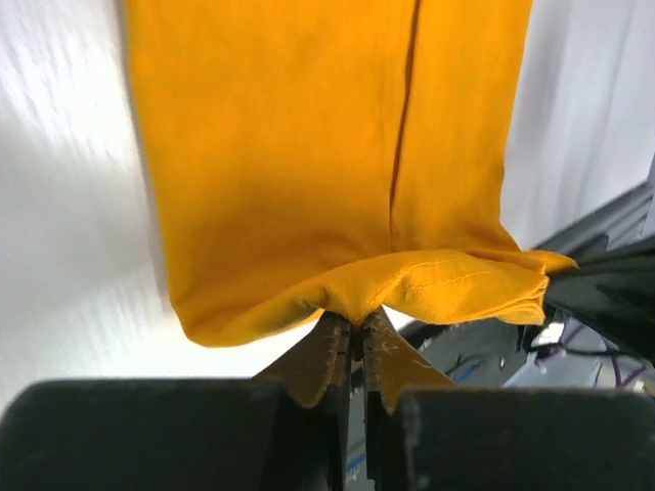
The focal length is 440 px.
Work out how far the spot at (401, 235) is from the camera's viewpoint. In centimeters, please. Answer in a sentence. It's about 22.1 cm away.
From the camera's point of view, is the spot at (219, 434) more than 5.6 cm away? No
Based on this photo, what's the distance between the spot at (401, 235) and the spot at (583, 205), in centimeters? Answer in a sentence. I'd say 31.2 cm.
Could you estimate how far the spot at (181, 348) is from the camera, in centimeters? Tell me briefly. Roughly 17.3 cm from the viewpoint.
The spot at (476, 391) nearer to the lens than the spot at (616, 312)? Yes
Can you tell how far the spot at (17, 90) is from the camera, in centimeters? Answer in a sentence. I'd say 11.8 cm.
